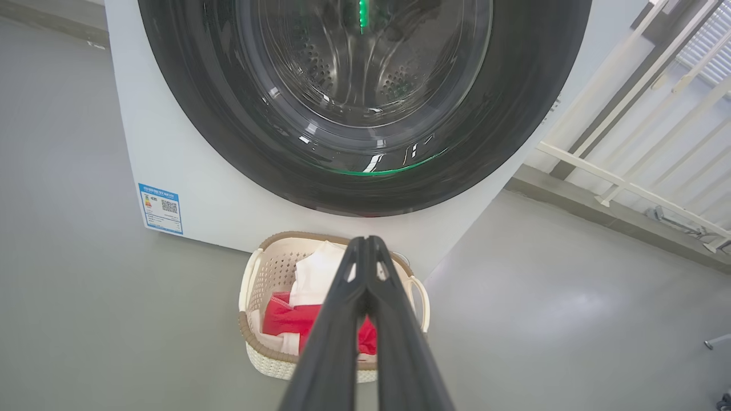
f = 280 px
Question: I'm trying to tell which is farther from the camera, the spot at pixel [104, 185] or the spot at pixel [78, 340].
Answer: The spot at pixel [104, 185].

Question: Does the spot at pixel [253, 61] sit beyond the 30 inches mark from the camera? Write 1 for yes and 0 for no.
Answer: 0

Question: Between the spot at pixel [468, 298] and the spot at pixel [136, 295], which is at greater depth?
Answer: The spot at pixel [468, 298].

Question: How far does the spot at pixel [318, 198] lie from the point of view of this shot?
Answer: ~18.8 inches.

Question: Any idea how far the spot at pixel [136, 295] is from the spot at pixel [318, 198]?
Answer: ~13.9 inches.

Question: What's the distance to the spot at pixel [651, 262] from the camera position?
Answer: ~59.5 inches.

